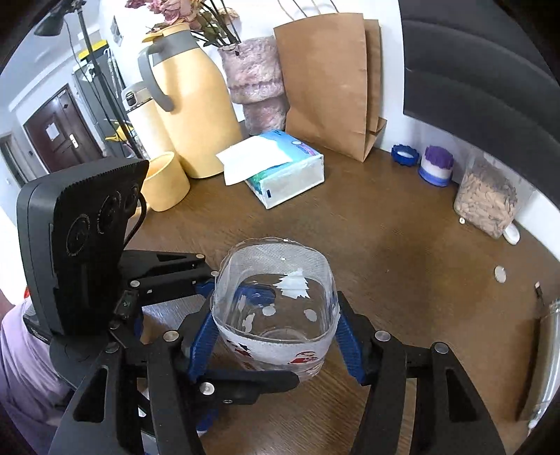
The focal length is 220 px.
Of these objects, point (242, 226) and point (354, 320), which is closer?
point (354, 320)

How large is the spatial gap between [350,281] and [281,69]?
1.390 ft

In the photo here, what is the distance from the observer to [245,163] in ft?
0.924

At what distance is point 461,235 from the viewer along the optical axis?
0.688 feet

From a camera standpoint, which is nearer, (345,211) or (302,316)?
(302,316)

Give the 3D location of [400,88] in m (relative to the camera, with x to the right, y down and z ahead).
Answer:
(0.193, -0.233, 0.237)

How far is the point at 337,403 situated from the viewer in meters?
0.138

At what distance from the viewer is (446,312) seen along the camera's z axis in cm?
16.1

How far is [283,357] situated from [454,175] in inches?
14.89

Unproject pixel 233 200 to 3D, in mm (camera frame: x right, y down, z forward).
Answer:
(-69, -57, 331)

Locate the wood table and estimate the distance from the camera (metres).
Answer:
(403, 252), 0.218 metres

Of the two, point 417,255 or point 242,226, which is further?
point 242,226

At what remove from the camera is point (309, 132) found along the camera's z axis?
39.8cm

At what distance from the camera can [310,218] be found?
0.276 metres

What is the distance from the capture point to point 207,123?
0.310m

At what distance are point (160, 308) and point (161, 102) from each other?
0.306m

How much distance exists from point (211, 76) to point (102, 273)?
0.345 meters

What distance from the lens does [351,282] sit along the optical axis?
211 mm
